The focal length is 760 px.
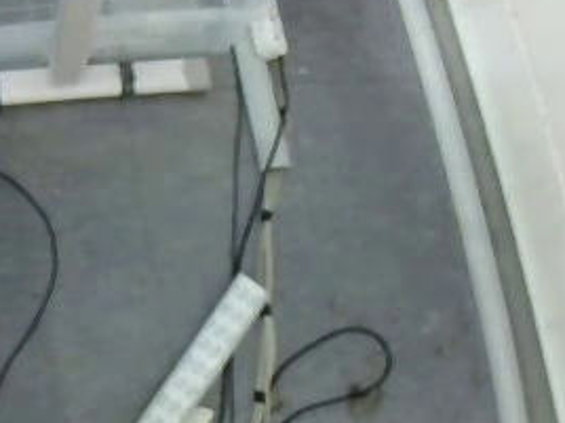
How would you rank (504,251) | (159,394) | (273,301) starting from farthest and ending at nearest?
(504,251) > (273,301) > (159,394)

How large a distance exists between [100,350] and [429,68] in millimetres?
854

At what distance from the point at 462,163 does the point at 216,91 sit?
1.622ft

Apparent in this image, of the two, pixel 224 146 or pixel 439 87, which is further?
pixel 439 87

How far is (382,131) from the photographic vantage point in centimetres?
145.4

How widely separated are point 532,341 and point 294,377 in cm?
46.1

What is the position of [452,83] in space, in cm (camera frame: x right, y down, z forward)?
(34.1, -26.2, 151.1)

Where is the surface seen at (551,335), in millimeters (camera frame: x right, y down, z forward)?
(491, 212, 1327)

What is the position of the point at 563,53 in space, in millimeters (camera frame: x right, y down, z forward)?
(476, -276, 1232)

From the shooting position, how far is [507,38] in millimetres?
1366

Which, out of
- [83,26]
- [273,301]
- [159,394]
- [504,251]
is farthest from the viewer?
[504,251]

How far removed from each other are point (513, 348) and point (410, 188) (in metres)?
0.355

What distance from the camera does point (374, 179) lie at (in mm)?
1415

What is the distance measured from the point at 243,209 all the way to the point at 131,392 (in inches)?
14.39

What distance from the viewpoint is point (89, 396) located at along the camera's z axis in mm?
1138

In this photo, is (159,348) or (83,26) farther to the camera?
(159,348)

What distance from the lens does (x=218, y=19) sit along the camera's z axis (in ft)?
4.073

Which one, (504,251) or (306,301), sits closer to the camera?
(306,301)

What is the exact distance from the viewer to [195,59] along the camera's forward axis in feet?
4.430

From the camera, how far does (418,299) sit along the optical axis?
137.1 cm

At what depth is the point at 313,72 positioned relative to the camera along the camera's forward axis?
1.443 meters

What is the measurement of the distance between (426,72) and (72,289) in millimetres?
819

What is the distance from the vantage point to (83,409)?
3.705ft
